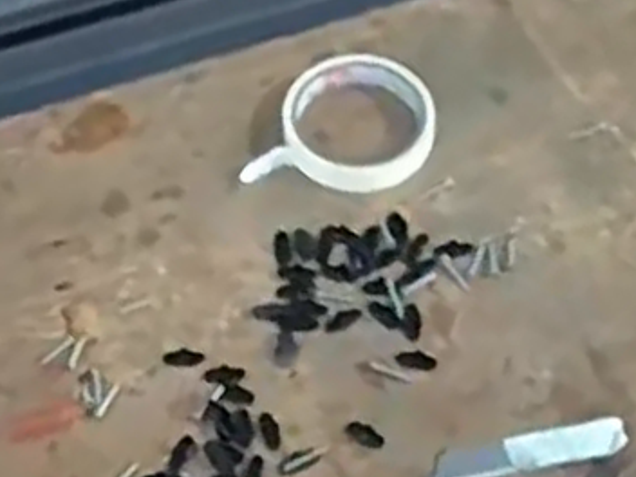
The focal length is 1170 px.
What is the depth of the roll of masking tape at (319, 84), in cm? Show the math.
Edges: (249, 162), (426, 162)
True size ≈ 10.8 cm
Apparent size = 426 − 249 = 177 px
Depth = focal length × true size / apparent size = 1170 × 10.8 / 177 = 71.4 cm
